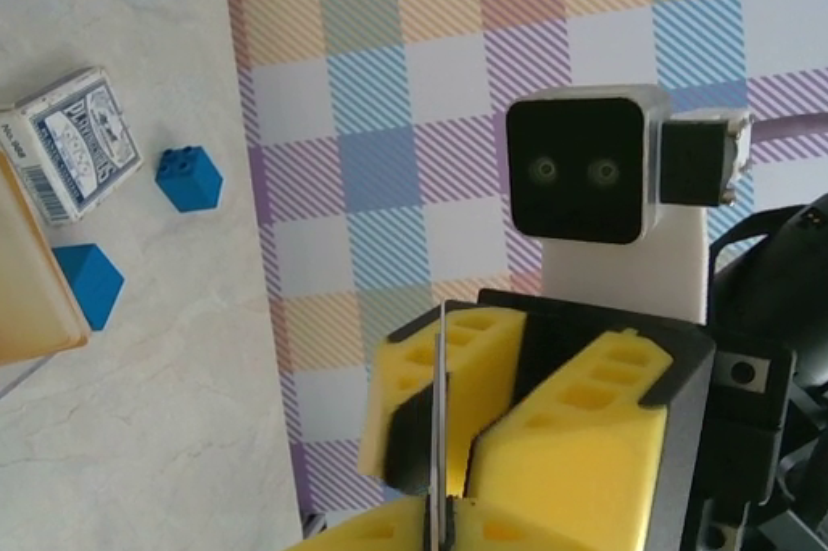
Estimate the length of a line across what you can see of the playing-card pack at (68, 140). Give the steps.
True size ~ 6.6 cm
Edges: (44, 90), (98, 201)
Size in the image = sqrt((98 - 44)**2 + (201 - 90)**2) = 123 px
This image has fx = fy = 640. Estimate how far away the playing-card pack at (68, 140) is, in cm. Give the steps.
Depth = focal length * true size / size in the image = 640 * 6.6 / 123 = 34.3 cm
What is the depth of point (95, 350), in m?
0.39
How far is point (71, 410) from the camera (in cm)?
36.3
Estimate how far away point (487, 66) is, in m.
0.69
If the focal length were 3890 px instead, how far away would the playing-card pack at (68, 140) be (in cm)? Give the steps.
Depth = focal length * true size / size in the image = 3890 * 6.6 / 123 = 208.7 cm
